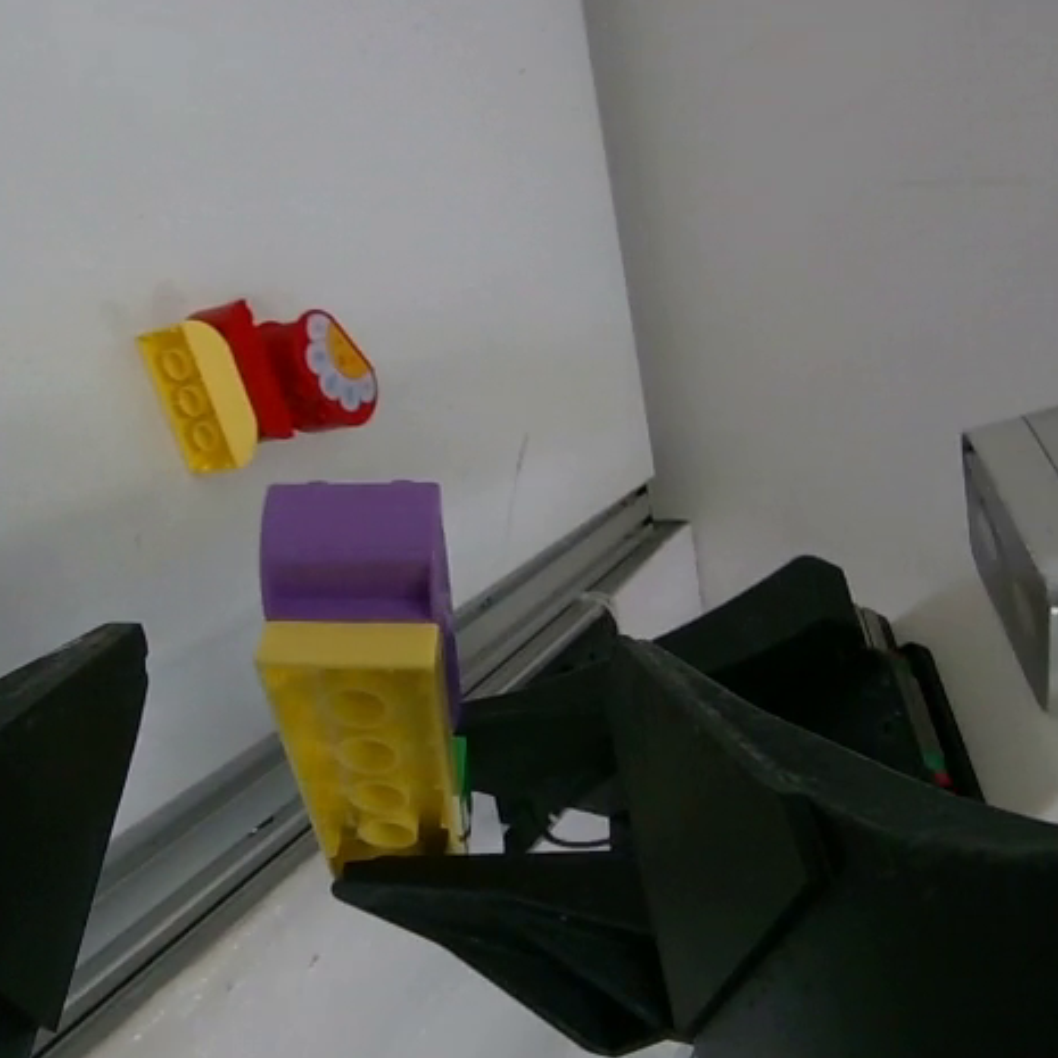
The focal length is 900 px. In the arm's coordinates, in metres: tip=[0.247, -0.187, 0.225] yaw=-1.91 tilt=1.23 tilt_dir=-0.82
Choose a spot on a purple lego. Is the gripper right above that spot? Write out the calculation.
Purple lego: at (349, 551)
Going straight down, the gripper lands at: (302, 648)
Gap right in the picture ≈ 0.008 m
Gap up in the picture ≈ 0.018 m
Picture right, in the arm's axes = (cos(yaw), sin(yaw)) = (cos(-1.91), sin(-1.91)) = (-0.333, -0.943)
Picture up, in the arm's axes = (-sin(yaw), cos(yaw)) = (0.943, -0.333)
Move = gap right × picture right + gap up × picture up = 0.008 × (-0.333, -0.943) + 0.018 × (0.943, -0.333) = (0.014, -0.014) m
Goal = tip + move = (0.247, -0.187) + (0.014, -0.014) = (0.261, -0.201) m
Length of the move = √(0.014² + (-0.014)²) = 0.01980 m
Lined up (within 0.02 m)? 0.01980 < 0.02, so yes
